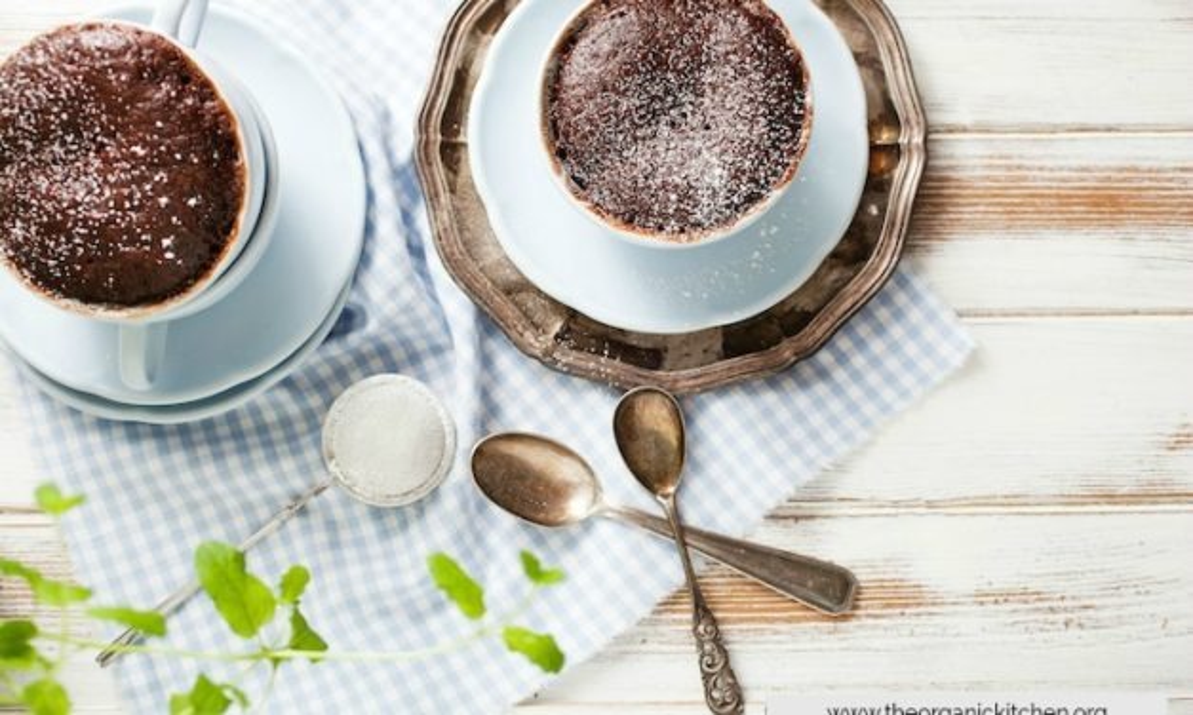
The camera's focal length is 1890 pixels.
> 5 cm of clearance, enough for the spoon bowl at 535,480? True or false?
true
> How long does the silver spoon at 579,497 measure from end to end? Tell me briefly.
Around 13.9 cm long.
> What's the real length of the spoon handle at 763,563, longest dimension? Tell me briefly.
Roughly 9.0 cm at its longest.
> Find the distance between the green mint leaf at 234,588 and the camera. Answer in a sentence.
It's 53.5 cm away.
